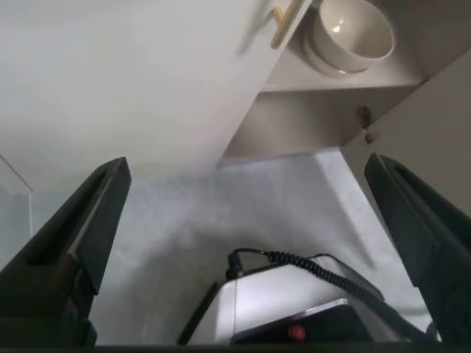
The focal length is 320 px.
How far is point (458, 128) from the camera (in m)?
0.609
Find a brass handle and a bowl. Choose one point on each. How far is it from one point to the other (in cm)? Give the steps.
Brass handle: pixel (284, 19), depth ≈ 33.9 cm
Bowl: pixel (349, 35), depth ≈ 63.1 cm
Gap across the image ≈ 21.8 cm
Depth gap = 63.1 - 33.9 = 29.2 cm
Total distance = sqrt(gap across the image^2 + depth gap^2) = sqrt(21.8^2 + 29.2^2) = 36.4 cm
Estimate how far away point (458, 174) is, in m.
0.632
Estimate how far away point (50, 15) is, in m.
0.285
